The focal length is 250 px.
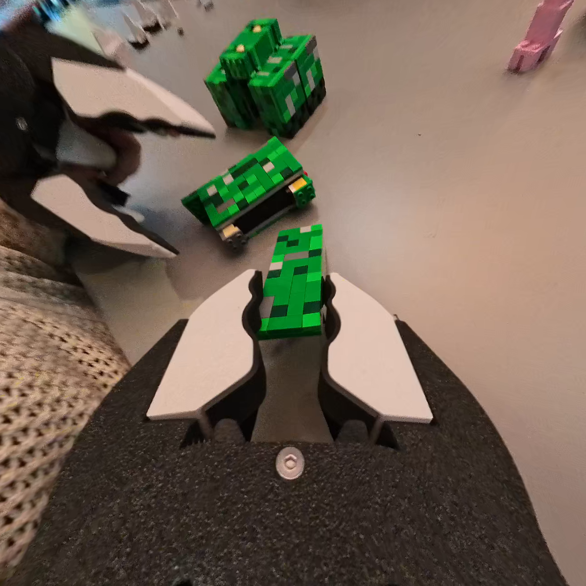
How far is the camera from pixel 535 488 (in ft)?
0.353

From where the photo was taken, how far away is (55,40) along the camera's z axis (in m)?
0.141

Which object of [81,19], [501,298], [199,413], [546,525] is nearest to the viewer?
[199,413]

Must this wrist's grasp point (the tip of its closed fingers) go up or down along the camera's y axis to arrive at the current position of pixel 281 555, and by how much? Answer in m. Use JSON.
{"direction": "down", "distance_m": 0.051}

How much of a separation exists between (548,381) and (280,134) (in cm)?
28.0

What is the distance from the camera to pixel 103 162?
20.2 centimetres

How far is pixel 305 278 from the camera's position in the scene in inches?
5.26

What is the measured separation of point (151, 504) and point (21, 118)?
0.731 feet

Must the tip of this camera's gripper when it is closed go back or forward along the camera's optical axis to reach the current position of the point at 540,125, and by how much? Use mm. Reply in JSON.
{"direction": "forward", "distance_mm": 27}

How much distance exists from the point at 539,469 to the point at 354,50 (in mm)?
384

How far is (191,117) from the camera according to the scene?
0.515 feet

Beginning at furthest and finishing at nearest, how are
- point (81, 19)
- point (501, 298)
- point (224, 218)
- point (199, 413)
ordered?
1. point (81, 19)
2. point (224, 218)
3. point (501, 298)
4. point (199, 413)

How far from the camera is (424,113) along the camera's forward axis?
20.7 cm

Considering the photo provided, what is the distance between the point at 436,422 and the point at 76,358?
9.76 inches

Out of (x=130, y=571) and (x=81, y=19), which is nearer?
(x=130, y=571)

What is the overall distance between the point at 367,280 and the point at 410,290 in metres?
0.027

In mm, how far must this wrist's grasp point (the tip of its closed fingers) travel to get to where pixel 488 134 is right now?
182

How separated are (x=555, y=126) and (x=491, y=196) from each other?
68 millimetres

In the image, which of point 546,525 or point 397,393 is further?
point 546,525

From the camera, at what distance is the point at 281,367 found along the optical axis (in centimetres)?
16.2

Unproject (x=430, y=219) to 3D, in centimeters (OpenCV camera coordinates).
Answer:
(9.5, -5.1, 17.0)

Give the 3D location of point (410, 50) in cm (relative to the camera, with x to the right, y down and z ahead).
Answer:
(11.6, -23.9, 24.3)

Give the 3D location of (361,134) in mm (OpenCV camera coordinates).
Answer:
(61, -142, 220)

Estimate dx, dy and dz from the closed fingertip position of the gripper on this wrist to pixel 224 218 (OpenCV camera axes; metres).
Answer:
(-0.052, -0.046, 0.042)

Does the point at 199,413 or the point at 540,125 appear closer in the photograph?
the point at 199,413

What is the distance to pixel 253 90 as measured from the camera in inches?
8.76

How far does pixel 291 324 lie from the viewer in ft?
0.373
